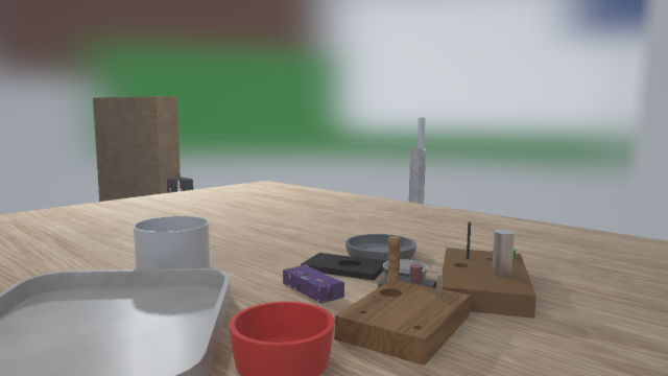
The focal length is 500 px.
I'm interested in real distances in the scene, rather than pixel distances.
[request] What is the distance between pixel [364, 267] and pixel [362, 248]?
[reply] 12.1 centimeters
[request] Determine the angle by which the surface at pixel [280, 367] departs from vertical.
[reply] 8 deg
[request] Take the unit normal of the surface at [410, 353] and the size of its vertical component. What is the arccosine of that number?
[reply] 90 deg
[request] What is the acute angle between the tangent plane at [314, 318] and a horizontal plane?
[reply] 85 deg
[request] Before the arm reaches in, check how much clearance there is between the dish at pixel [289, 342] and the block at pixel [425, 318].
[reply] 1.9 centimeters
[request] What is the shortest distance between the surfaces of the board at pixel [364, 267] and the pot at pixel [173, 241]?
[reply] 13.0 centimeters
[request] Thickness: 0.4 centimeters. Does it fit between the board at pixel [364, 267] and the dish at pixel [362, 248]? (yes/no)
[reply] yes
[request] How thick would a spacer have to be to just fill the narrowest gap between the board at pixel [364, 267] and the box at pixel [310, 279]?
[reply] 3.2 centimeters
